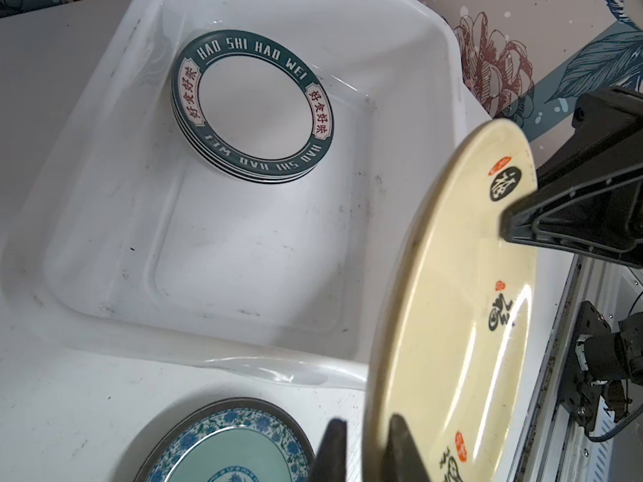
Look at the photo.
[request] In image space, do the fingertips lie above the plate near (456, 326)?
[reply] No
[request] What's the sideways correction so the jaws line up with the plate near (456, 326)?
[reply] Right: 3.9 cm
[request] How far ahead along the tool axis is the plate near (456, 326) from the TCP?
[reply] 5.7 cm
